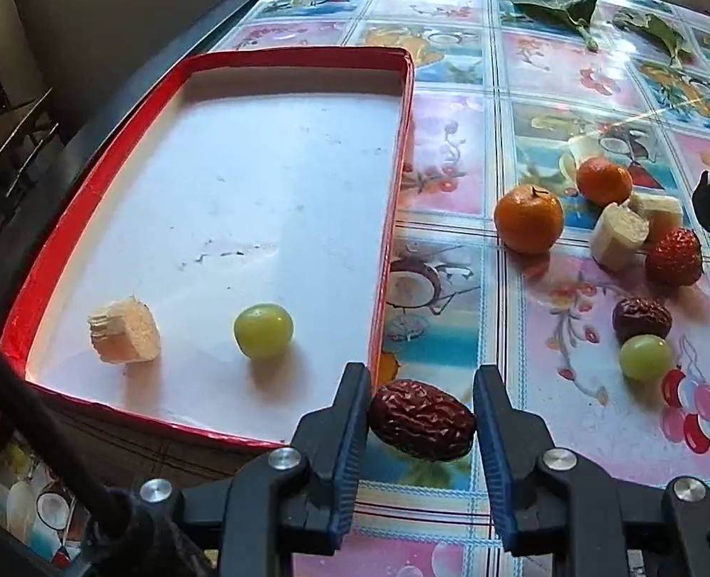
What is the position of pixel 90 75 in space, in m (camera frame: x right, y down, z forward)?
(-1.166, -0.858, 1.449)

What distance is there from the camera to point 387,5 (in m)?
0.427

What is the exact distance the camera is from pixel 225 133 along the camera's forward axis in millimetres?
295

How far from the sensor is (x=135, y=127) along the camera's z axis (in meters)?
0.282

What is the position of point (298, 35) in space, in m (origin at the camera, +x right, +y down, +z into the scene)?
(-0.066, -0.255, 0.392)

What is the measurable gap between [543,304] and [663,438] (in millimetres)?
89

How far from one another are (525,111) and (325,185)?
0.162 m

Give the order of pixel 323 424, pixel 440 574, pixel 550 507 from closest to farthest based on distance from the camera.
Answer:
pixel 550 507, pixel 323 424, pixel 440 574

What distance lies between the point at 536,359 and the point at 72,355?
23.7 centimetres

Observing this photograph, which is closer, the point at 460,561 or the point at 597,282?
the point at 460,561

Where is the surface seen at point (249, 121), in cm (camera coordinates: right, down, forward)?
(-8.1, -12.0, 29.9)

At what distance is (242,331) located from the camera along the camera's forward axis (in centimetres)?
17.8

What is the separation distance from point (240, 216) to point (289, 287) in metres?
0.061

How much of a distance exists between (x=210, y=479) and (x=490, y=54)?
38.8cm

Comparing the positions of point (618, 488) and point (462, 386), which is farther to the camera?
point (462, 386)

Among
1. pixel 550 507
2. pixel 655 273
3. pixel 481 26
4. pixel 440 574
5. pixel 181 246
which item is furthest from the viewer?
pixel 481 26

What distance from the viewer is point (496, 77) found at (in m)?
0.318

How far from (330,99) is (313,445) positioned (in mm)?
279

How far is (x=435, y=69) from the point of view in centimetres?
33.1

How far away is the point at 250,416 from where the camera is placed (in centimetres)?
17.8

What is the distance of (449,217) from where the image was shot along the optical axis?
0.235 meters

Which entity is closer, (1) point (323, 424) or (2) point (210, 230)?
(1) point (323, 424)

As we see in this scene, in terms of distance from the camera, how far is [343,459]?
84 millimetres
